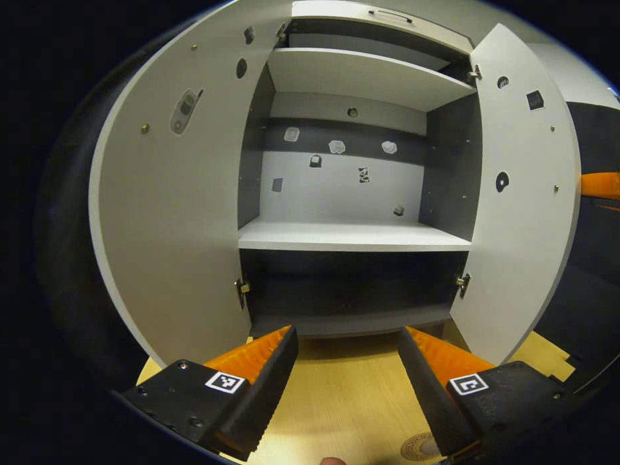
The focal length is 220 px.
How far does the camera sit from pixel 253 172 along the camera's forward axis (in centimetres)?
48.5

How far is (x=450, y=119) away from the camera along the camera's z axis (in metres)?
0.403

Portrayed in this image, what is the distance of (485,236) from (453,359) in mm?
317

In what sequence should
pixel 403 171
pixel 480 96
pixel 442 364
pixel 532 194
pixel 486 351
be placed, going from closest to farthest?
pixel 442 364
pixel 532 194
pixel 486 351
pixel 480 96
pixel 403 171

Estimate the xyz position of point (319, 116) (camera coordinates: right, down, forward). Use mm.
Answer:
(11, -376, 534)

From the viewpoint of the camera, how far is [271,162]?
0.567m

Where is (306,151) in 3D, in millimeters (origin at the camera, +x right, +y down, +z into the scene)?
(-16, -255, 559)

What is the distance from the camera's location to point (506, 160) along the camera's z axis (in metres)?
0.231

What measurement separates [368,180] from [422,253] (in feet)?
0.930

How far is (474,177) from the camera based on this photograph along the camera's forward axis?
0.341m

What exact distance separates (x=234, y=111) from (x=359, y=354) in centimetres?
54.9

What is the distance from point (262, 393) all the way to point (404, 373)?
1.285ft

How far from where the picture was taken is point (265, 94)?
416 mm

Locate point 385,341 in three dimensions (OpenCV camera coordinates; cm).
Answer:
(16.6, 29.2, 42.1)

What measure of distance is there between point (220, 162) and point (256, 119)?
253 mm

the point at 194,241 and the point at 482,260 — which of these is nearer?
the point at 194,241

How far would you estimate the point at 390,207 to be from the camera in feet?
1.952

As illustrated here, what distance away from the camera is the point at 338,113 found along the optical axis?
20.90 inches

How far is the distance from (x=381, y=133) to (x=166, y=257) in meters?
0.615

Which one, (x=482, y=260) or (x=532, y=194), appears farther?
(x=482, y=260)

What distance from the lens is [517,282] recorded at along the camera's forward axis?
0.639 ft

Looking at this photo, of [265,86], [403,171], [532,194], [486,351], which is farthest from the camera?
[403,171]

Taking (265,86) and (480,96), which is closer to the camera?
(480,96)
